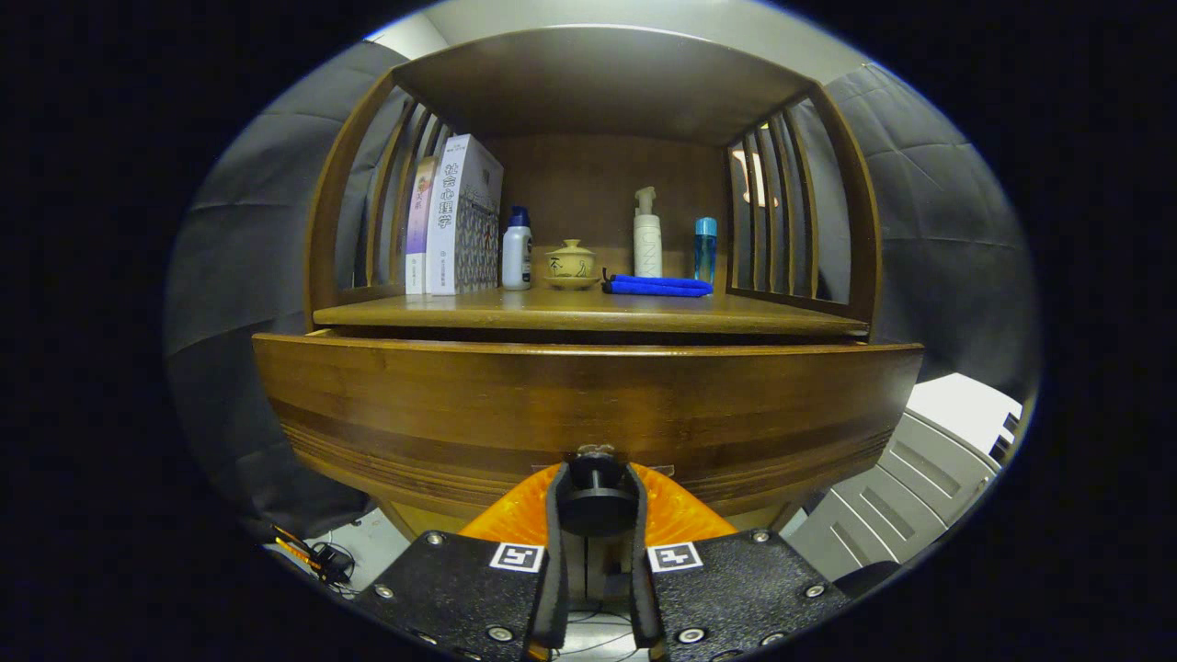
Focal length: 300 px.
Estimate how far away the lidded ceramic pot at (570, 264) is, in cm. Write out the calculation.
Real size: about 6.9 cm
Edges: (547, 264), (597, 264)
Size in pixels = 597 - 547 = 50 px
Depth = focal length * real size / size in pixels = 300 * 6.9 / 50 = 41.4 cm
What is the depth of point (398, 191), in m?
0.276
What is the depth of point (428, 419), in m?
0.141
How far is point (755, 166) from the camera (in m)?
0.359
